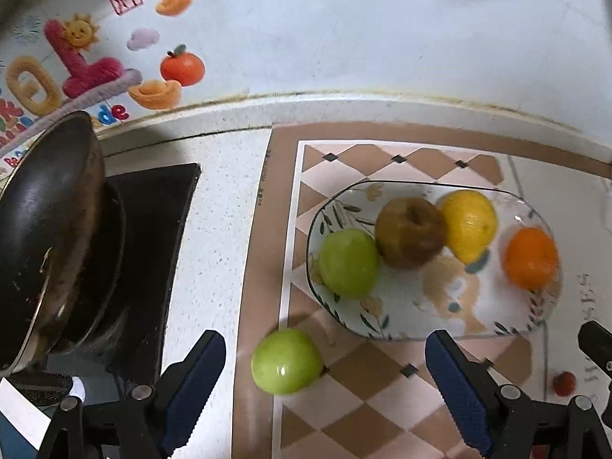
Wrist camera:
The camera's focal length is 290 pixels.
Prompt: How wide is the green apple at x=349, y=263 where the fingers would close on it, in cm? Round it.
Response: 5

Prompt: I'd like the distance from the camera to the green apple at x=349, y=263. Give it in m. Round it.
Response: 0.23

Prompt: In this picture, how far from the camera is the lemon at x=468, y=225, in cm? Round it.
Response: 23

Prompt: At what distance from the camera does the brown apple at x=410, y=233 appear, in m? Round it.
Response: 0.23

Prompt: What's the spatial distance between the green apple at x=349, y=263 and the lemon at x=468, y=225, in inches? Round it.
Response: 4

